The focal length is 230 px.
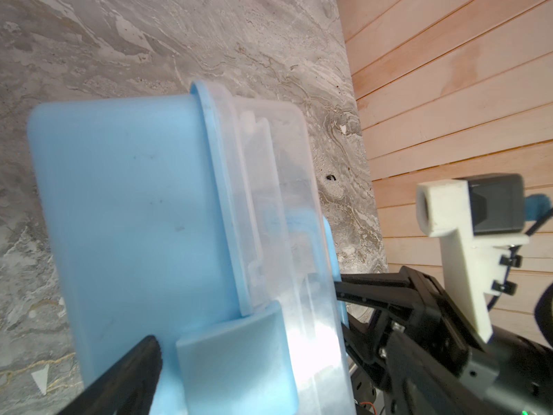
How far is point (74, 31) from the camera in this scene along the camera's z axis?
0.21 meters

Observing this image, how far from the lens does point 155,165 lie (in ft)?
0.33

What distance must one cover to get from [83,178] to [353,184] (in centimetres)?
44.2

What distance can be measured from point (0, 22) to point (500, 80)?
62.8cm

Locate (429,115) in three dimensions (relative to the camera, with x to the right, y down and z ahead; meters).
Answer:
(0.308, -0.172, 0.479)

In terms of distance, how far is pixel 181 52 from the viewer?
0.885 feet

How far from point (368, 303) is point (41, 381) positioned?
0.820ft

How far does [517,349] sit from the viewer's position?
142 millimetres

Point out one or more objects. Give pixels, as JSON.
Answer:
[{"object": "blue latch", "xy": [234, 352]}]

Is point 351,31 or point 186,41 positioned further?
point 351,31

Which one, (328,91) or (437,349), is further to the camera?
(328,91)

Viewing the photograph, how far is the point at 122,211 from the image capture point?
94 millimetres

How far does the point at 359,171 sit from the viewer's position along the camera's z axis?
19.24 inches

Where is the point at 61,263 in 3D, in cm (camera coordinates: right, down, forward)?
(-8.1, 2.0, 8.6)

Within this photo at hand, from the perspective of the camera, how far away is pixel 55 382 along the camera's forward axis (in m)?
0.17

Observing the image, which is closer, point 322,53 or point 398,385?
point 398,385

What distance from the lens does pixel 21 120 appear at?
0.18 meters

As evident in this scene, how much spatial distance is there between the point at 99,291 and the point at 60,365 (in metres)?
0.16
